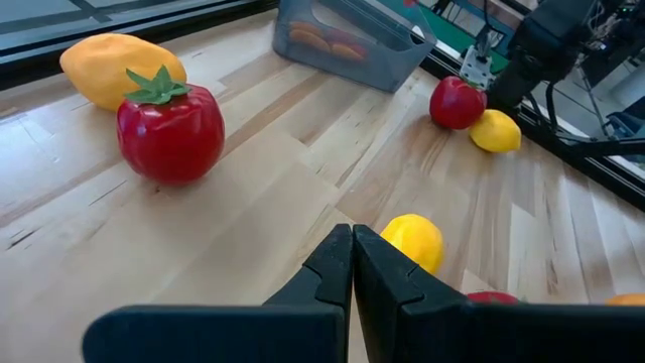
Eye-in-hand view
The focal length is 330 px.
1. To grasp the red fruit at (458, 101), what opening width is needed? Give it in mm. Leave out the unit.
64
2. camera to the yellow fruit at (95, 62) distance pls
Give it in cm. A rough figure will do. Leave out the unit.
21
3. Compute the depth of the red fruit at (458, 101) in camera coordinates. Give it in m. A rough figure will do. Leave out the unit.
0.40
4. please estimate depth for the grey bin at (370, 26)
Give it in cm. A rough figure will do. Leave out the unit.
53
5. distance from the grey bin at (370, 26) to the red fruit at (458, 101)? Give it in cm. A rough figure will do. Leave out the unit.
22
